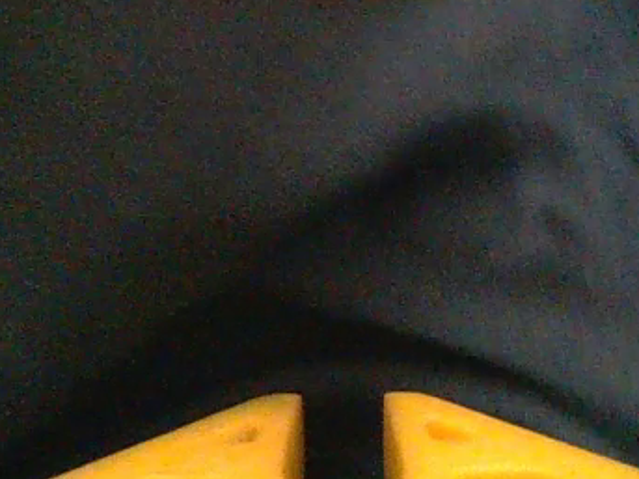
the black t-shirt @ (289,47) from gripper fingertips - 54 mm.
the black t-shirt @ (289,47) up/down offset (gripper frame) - Up by 40 mm.
